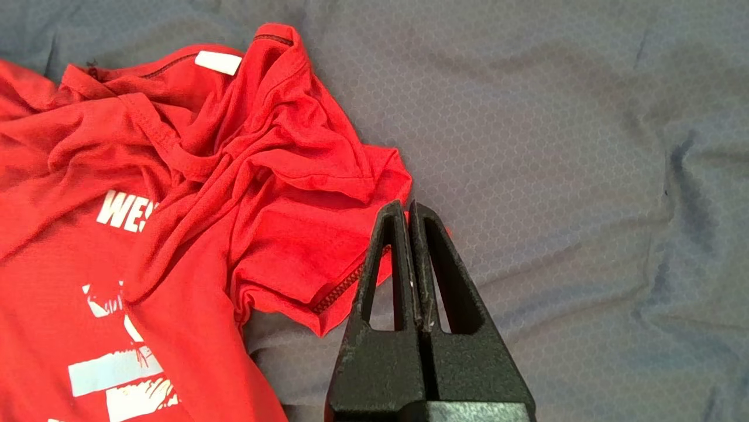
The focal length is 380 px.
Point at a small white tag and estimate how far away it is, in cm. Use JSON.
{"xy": [219, 62], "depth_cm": 27.6}
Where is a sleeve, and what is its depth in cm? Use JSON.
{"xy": [297, 270], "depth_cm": 25.7}
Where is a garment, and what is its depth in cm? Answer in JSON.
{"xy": [188, 148], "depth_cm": 25.9}
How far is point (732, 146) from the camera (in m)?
0.26
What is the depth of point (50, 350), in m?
0.27
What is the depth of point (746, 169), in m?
0.26
